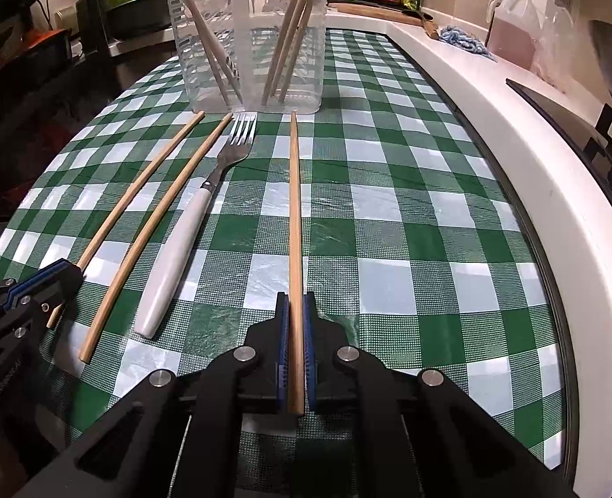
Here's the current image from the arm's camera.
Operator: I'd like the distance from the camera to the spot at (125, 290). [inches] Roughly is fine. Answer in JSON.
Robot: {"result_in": 5}
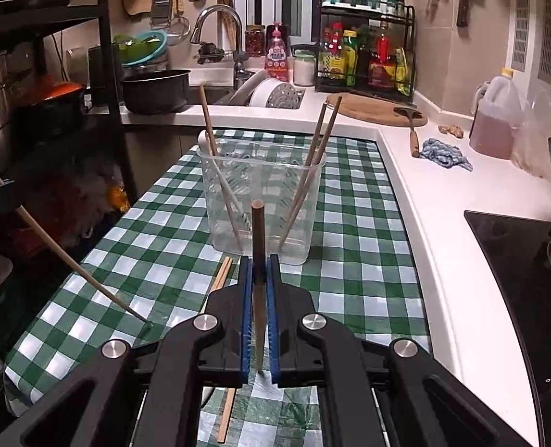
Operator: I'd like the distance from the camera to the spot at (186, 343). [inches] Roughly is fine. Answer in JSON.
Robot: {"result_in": 3}
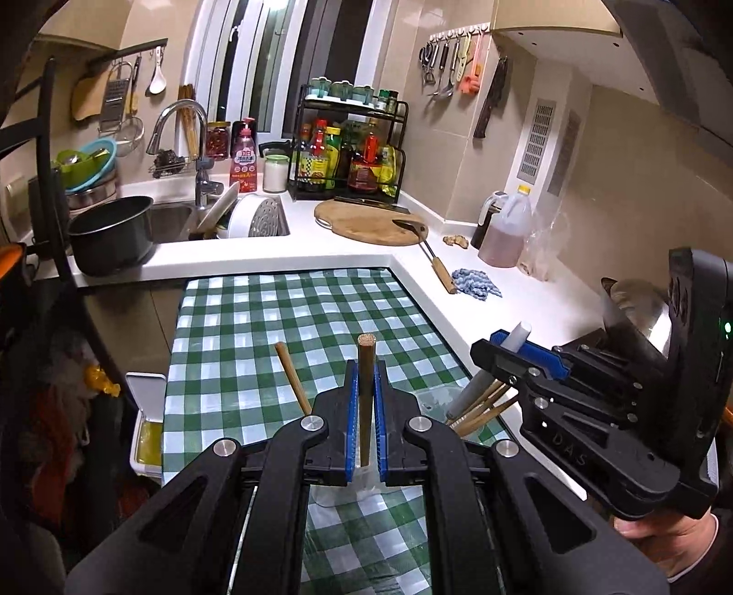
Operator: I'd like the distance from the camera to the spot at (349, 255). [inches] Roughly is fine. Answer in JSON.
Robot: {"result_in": 26}
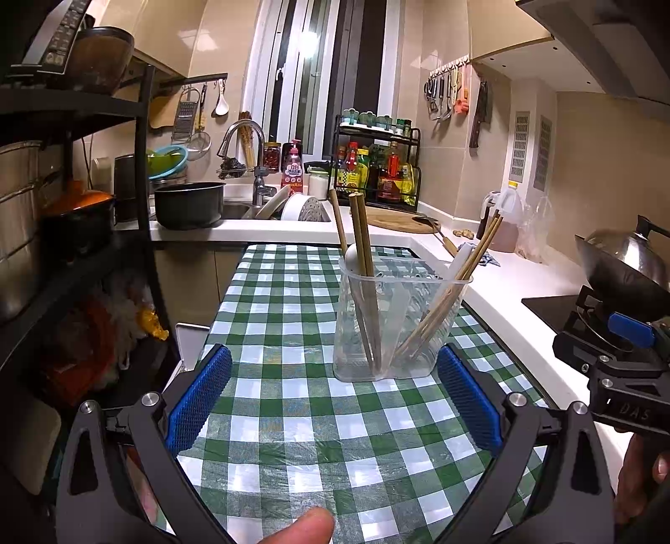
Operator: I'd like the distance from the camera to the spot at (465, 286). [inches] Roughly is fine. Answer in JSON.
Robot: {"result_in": 10}
